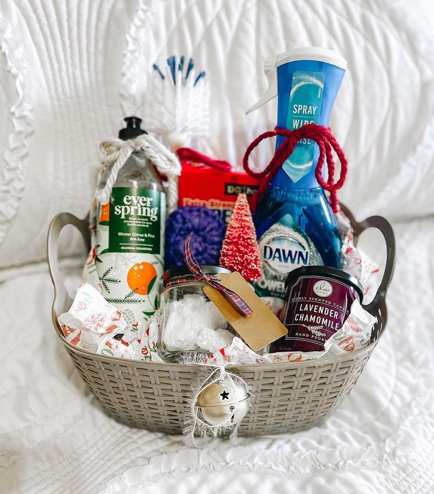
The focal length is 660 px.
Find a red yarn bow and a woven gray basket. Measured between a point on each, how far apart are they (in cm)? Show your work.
Red yarn bow: pixel (287, 150), depth ≈ 63.7 cm
Woven gray basket: pixel (267, 382), depth ≈ 57.0 cm
Offset across the image ≈ 21.1 cm
Depth offset = 63.7 - 57.0 = 6.7 cm
Distance = sqrt(offset across the image^2 + depth offset^2) = sqrt(21.1^2 + 6.7^2) = 22.1 cm
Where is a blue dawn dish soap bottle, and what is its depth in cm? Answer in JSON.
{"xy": [297, 183], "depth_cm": 65.6}
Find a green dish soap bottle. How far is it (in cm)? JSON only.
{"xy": [133, 235], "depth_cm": 65.9}
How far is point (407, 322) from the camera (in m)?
0.75
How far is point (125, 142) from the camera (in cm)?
66.9
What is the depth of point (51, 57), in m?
0.73
